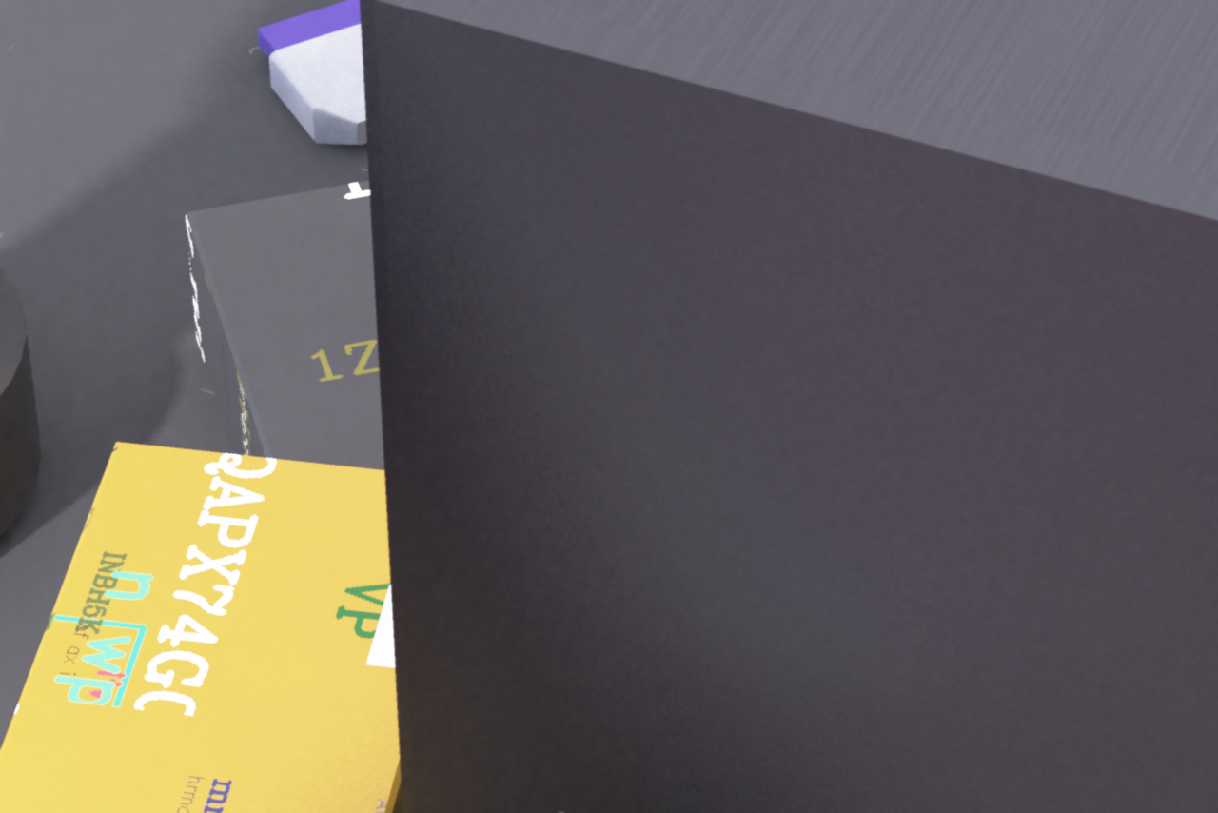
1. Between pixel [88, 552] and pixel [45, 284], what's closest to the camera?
pixel [88, 552]
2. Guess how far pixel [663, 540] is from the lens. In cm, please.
approx. 49.2 centimeters
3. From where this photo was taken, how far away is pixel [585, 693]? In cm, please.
approx. 51.4 centimeters
